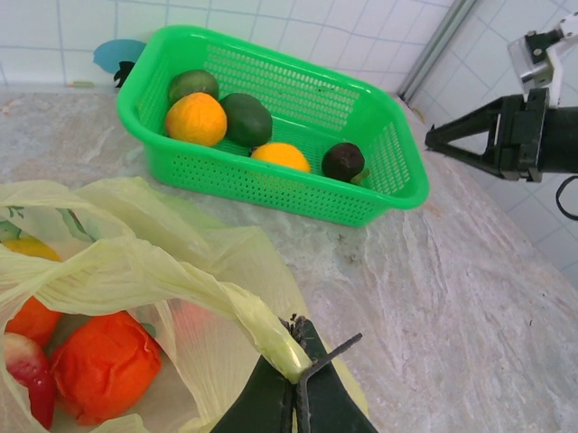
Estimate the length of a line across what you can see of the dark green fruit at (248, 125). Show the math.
Physical size: about 7.4 cm
Edge pixels: (243, 93), (252, 146)
Size in pixels = sqrt((252 - 243)^2 + (146 - 93)^2) = 54 px
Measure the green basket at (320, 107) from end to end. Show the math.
Physical size: about 37.0 cm
Edge pixels: (123, 86), (428, 183)
Size in pixels = sqrt((428 - 123)^2 + (183 - 86)^2) = 320 px
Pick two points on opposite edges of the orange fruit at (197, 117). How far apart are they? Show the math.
Physical size: about 7.3 cm
Edge pixels: (169, 111), (226, 124)
Size in pixels = sqrt((226 - 169)^2 + (124 - 111)^2) = 58 px
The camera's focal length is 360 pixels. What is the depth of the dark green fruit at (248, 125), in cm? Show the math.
Depth = focal length * physical size / size in pixels = 360 * 7.4 / 54 = 49.3 cm
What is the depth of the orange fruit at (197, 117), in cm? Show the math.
Depth = focal length * physical size / size in pixels = 360 * 7.3 / 58 = 45.3 cm
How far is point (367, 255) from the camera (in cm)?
47.1
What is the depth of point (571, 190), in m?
0.63
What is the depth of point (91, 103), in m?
0.48
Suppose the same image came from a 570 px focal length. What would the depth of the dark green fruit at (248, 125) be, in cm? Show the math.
Depth = focal length * physical size / size in pixels = 570 * 7.4 / 54 = 78.1 cm
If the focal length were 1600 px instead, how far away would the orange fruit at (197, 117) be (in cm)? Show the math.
Depth = focal length * physical size / size in pixels = 1600 * 7.3 / 58 = 201.4 cm
